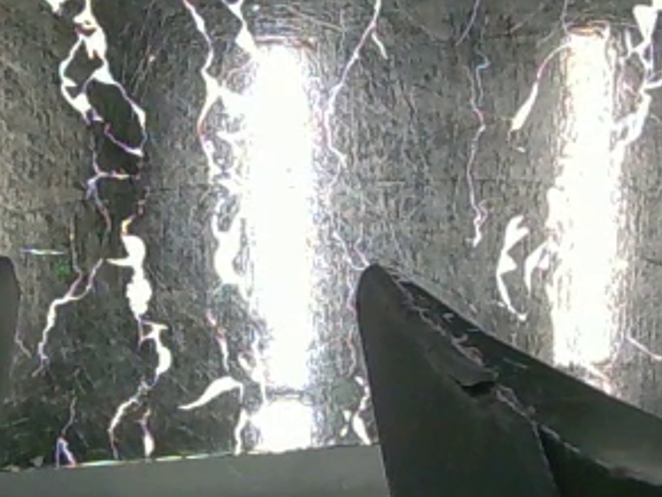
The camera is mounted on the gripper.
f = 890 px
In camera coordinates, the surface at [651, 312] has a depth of 362mm.
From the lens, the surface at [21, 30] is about 283mm away.
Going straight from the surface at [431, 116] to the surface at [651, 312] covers 118mm.
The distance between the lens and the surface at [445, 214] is 334mm.
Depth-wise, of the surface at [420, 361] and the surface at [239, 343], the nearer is the surface at [420, 361].
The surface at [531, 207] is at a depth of 341mm.
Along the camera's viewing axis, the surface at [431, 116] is 325mm out.
